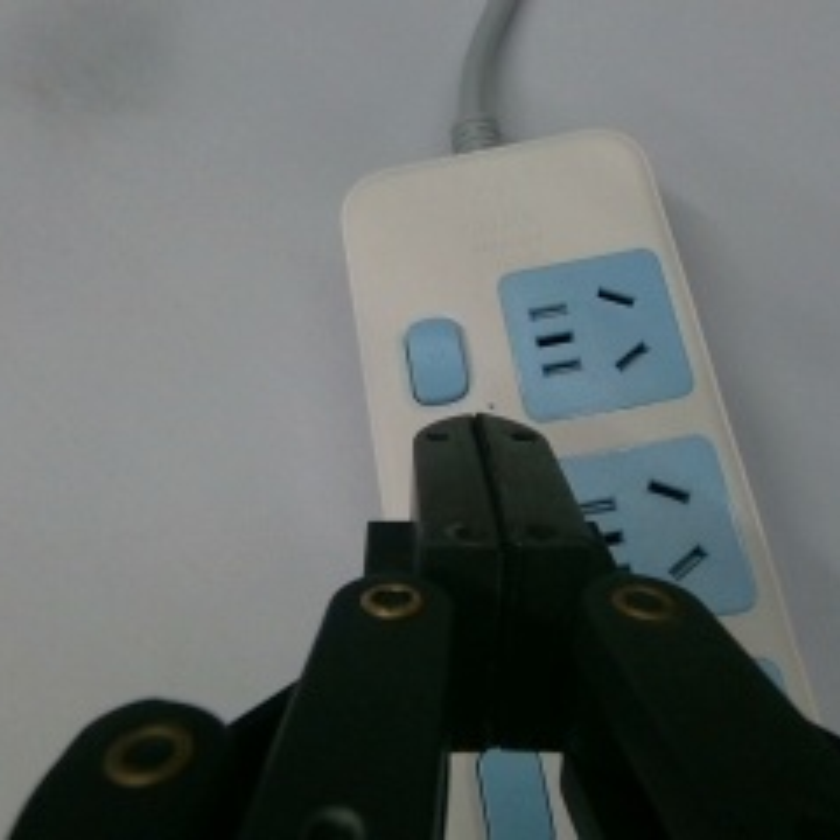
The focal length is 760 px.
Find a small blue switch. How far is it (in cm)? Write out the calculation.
Position in the image: (435, 358)
Edges: (407, 366), (462, 358)
Apparent size = √((462 - 407)² + (366 - 358)²) = 56 px
Real size ≈ 1.1 cm
Depth = focal length × real size / apparent size = 760 × 1.1 / 56 = 14.9 cm
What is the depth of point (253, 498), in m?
0.18
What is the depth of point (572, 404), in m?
0.15
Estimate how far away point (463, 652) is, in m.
0.07
